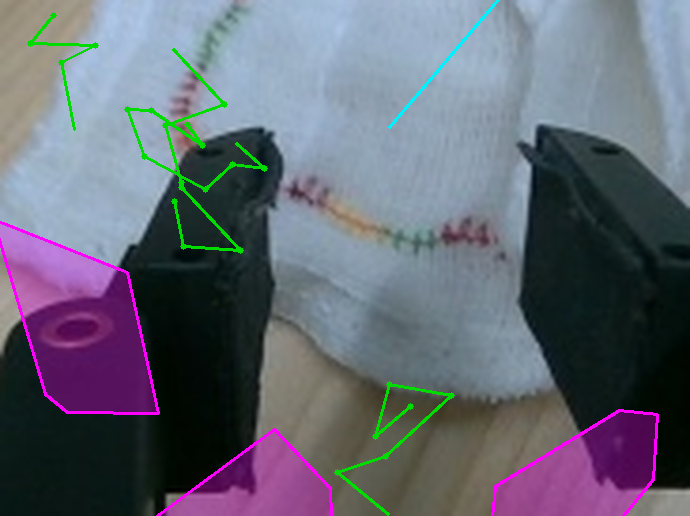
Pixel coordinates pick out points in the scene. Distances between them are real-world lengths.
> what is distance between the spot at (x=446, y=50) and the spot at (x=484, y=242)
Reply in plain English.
Roughly 0.040 m.
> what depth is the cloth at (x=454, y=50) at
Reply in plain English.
0.155 m or so.
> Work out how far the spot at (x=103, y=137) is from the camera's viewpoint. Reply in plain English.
Close to 0.154 m.
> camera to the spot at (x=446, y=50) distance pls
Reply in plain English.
The spot at (x=446, y=50) sits about 0.155 m away.
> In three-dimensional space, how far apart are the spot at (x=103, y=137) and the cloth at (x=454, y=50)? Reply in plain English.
About 0.069 m apart.
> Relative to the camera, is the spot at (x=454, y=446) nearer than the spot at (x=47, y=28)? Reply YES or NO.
YES
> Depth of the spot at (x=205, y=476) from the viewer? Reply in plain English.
0.085 m.
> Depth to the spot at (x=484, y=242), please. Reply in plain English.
Close to 0.141 m.
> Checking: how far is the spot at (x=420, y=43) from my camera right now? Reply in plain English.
0.156 m or so.
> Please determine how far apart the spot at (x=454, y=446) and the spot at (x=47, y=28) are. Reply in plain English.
About 0.114 m.
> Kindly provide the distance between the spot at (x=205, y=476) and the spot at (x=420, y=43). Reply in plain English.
My estimate is 0.100 m.
